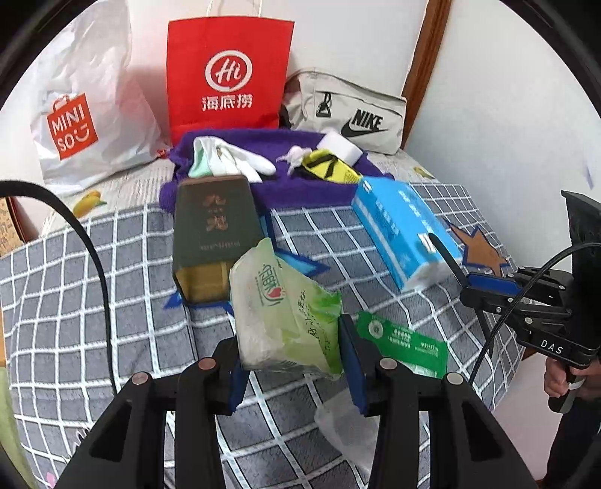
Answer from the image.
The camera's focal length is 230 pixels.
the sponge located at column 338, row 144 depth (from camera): 39 cm
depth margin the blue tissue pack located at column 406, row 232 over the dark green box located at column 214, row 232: 6 cm
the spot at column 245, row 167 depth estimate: 30 cm
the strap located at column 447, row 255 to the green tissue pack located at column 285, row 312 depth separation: 7 cm
